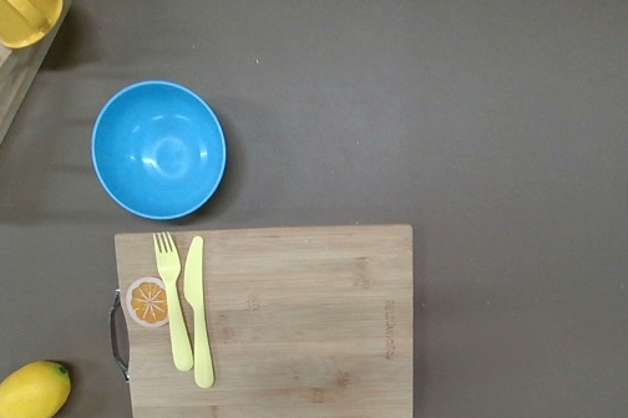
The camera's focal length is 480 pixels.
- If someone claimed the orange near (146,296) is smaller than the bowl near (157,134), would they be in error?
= no
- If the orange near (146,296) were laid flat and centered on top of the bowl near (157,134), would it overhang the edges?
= no
